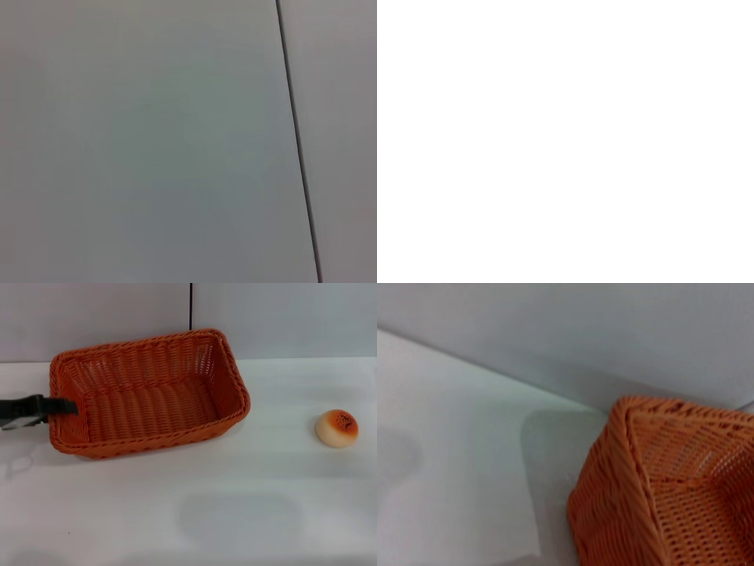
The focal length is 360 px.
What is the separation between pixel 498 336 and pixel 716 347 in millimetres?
185

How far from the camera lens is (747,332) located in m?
0.294

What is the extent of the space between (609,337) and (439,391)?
0.466ft

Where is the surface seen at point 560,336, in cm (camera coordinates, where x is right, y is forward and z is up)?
(-0.1, 29.6, 7.4)

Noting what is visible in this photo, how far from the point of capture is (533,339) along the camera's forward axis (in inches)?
11.80

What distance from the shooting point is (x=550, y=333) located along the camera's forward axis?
29.3cm

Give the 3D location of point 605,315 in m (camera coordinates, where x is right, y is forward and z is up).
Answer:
(0.034, 0.277, 0.085)

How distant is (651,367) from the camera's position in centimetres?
33.1

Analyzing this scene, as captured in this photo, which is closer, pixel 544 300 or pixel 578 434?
pixel 544 300

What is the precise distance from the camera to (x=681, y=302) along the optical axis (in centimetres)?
26.3

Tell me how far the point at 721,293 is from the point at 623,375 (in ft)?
0.357

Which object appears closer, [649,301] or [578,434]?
[649,301]

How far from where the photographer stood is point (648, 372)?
1.104 ft

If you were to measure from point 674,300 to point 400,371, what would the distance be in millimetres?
206

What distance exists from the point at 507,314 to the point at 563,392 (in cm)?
10.6

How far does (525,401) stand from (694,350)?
155mm

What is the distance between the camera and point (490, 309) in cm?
27.1

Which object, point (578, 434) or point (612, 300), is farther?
point (578, 434)

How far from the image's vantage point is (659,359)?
1.051ft

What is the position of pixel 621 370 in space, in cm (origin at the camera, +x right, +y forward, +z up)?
(5.5, 33.2, 5.2)

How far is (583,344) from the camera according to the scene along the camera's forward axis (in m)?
0.303
